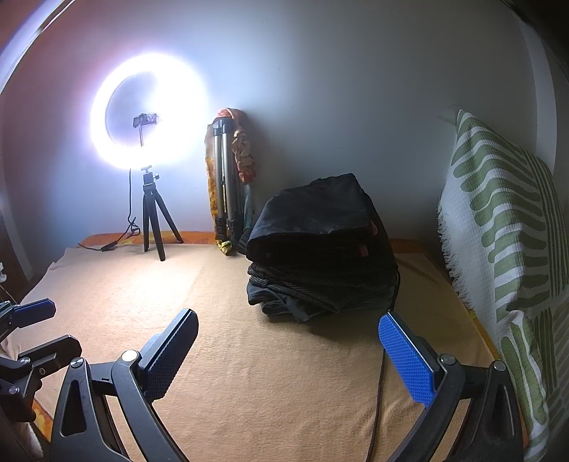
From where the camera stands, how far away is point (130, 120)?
42.1 centimetres

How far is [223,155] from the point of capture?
47.4 cm

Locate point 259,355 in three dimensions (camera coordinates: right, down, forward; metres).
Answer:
(-0.040, 0.168, 0.301)

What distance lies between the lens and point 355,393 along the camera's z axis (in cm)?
24.3

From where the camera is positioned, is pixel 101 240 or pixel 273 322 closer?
pixel 273 322

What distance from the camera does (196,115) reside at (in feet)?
1.520

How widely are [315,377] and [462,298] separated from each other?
1.340 ft

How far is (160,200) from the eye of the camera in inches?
20.44

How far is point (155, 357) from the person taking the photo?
65mm

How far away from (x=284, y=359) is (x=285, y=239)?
179 mm

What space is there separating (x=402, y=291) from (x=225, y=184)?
473 millimetres

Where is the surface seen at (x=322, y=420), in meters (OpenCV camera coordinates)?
(0.046, 0.226, 0.211)

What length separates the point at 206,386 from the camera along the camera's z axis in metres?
0.245

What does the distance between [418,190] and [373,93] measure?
0.308 m

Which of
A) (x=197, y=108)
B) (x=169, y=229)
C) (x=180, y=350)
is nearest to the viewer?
(x=180, y=350)

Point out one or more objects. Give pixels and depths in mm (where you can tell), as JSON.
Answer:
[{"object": "small black tripod", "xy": [153, 213], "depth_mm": 491}, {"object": "folded silver tripod", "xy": [223, 185], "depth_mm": 510}, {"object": "black cable", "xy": [382, 372]}, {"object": "green-patterned cushion", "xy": [504, 231]}, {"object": "tan blanket", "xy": [267, 355], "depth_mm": 301}]

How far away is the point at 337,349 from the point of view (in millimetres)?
311

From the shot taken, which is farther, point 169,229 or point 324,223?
point 169,229
